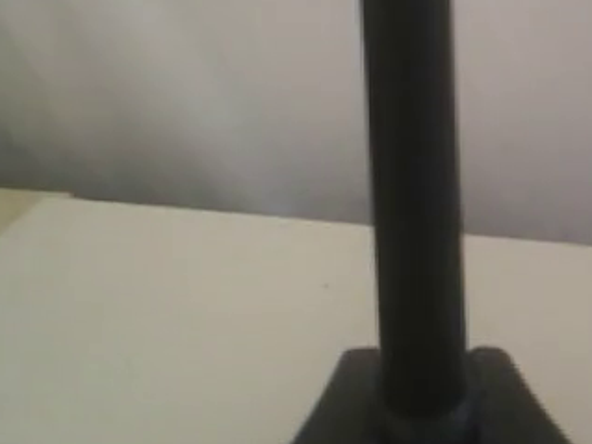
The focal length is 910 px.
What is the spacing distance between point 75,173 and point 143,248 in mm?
448

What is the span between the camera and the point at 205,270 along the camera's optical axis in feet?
3.04

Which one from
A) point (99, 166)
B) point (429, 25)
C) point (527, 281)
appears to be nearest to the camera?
point (429, 25)

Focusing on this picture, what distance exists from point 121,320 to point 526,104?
45.2cm

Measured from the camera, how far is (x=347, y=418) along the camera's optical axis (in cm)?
9.9

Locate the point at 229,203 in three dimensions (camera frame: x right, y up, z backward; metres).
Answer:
(-0.081, 0.023, -1.147)

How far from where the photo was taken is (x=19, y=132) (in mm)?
1497

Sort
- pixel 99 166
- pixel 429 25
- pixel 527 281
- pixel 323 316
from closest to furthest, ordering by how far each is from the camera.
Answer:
pixel 429 25 → pixel 527 281 → pixel 323 316 → pixel 99 166

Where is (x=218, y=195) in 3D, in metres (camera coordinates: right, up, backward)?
(-0.096, 0.033, -1.157)

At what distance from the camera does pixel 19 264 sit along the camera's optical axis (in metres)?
1.19

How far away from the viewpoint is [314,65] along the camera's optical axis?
0.84 m

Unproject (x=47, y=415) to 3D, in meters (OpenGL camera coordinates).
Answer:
(-0.211, -0.165, -0.835)

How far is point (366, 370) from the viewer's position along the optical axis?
0.11 m

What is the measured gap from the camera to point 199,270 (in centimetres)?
93.0

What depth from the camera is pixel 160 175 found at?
4.054 ft

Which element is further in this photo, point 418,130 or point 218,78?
point 218,78

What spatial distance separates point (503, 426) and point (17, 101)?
1409 millimetres

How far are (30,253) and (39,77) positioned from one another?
0.849ft

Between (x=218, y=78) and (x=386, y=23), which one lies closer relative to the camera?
(x=386, y=23)

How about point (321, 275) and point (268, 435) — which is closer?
point (268, 435)

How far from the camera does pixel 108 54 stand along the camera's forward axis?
44.03 inches

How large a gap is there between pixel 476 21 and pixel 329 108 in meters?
0.23

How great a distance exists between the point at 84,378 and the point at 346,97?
1.127ft
